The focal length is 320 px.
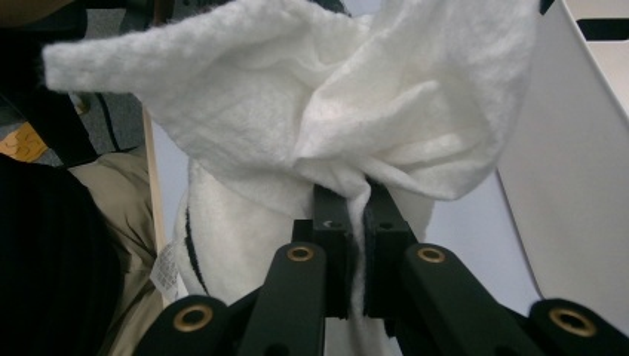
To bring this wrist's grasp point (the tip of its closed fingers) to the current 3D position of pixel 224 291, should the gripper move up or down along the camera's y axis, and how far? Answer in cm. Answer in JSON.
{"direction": "down", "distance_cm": 3.4}

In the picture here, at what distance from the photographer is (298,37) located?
3.37 inches

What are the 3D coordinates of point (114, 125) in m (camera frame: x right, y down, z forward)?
(-0.716, -0.190, 1.152)

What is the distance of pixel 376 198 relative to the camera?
0.092 m

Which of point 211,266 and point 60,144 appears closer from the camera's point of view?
point 211,266

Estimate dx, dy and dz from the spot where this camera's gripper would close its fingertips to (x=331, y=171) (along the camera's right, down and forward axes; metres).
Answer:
(-0.004, -0.008, -0.020)

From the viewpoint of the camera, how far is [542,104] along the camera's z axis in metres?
0.270

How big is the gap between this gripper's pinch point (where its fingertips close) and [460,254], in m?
0.237

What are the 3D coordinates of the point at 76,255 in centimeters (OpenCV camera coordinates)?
(-25.6, 8.4, 34.4)

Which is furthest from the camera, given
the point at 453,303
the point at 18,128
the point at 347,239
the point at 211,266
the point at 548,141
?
the point at 18,128

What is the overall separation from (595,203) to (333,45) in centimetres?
24.0

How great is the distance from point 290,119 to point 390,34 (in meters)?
0.034

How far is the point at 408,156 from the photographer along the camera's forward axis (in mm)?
91

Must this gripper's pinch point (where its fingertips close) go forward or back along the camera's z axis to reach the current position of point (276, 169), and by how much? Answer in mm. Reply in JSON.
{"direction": "back", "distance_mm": 18}

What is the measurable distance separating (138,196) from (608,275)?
47.6 centimetres

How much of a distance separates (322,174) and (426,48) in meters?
0.043

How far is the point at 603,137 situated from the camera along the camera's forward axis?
21.5 cm

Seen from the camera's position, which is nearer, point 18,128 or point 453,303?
point 453,303

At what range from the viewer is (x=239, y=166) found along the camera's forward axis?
95mm

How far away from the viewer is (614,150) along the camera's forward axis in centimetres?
20.7

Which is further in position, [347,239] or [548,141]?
[548,141]

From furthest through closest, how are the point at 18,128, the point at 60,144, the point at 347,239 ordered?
1. the point at 18,128
2. the point at 60,144
3. the point at 347,239

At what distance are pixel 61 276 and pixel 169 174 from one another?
152 millimetres

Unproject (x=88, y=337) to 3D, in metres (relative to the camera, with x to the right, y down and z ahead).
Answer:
(-0.239, 0.168, 0.338)

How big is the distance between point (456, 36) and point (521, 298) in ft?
0.956

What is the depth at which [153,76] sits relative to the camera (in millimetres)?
78

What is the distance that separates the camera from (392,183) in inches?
3.70
